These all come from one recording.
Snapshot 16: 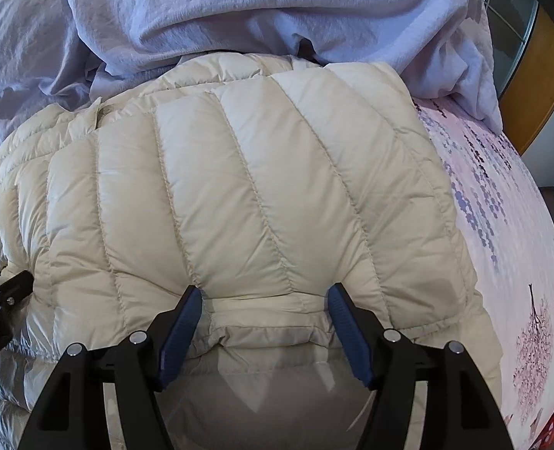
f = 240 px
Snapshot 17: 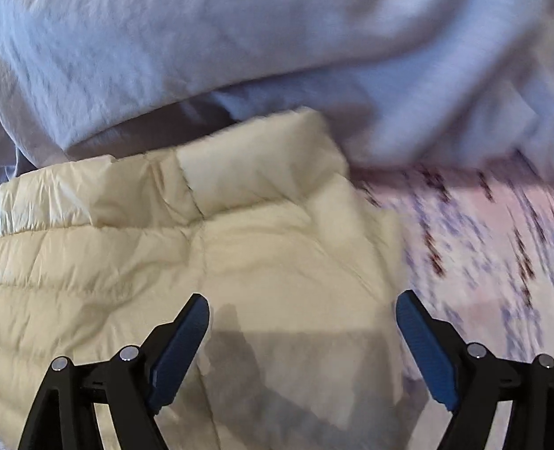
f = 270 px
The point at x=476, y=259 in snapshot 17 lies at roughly 11.6 centimetres from the camera.
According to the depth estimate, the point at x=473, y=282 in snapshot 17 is 11.1 centimetres from the camera.
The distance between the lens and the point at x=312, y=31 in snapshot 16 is 18.1 centimetres.
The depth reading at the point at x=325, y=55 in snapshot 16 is 21.0 centimetres.
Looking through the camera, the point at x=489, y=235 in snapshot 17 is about 12.1 centimetres away.
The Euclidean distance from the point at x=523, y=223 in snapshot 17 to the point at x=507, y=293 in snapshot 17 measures 5.1 centimetres.
